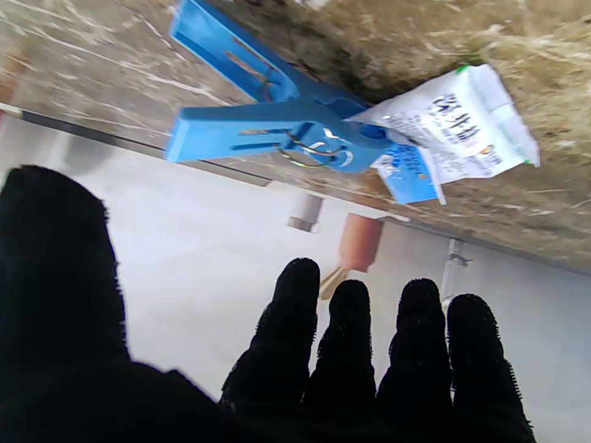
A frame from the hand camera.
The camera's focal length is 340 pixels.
### Camera distance of the spot at (244, 24) in cm? Answer in a sentence.
Looking through the camera, the spot at (244, 24) is about 20 centimetres away.

### For this image, determine the depth of the spot at (505, 232). I need it in cm. Answer in a sentence.
The distance between the lens and the spot at (505, 232) is 41 centimetres.

### Out of the spot at (302, 123) and the spot at (61, 140), which one is the farther away? Answer in a sentence.
Of the spot at (302, 123) and the spot at (61, 140), the more remote from the camera is the spot at (61, 140).

### Can you tell me whether the spot at (219, 360) or the spot at (421, 110) is closer to the camera? Answer in a sentence.
In the comparison between the spot at (219, 360) and the spot at (421, 110), the closer to the camera is the spot at (421, 110).

### Depth reading at the spot at (588, 124) in cm? Answer in a sentence.
The depth at the spot at (588, 124) is 18 centimetres.

### Say how far the spot at (244, 24) is from the spot at (302, 123). I need it in cm. Answer in a sentence.
The Euclidean distance from the spot at (244, 24) to the spot at (302, 123) measures 8 centimetres.

### What is the true 3D distance from the spot at (219, 360) to the spot at (421, 110) in cm? Answer in a sentence.
The estimated distance from the spot at (421, 110) to the spot at (219, 360) is 54 centimetres.

